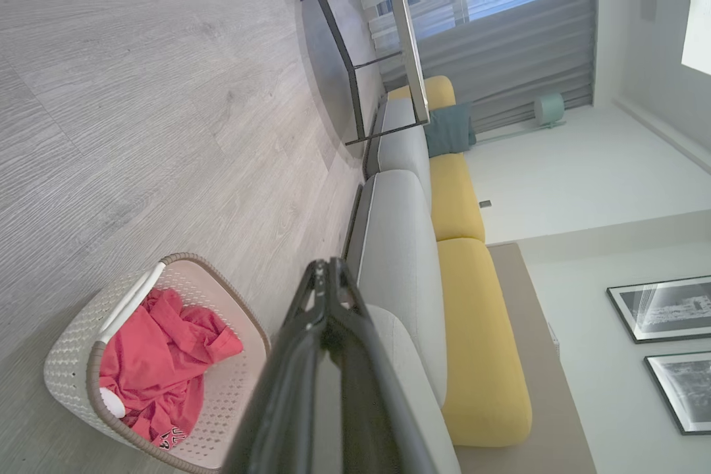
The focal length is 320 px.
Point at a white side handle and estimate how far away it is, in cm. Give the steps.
Pixel: (124, 308)
Edge pixels: (98, 340), (162, 263)
Apparent size = sqrt((162 - 98)^2 + (340 - 263)^2) = 100 px
Real size ≈ 10.7 cm
Distance = focal length * real size / apparent size = 320 * 10.7 / 100 = 34.2 cm
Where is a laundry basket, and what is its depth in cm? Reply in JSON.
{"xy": [183, 274], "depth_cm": 48.8}
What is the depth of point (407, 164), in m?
1.94
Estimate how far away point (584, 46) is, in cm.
332.7
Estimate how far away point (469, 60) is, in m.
3.61
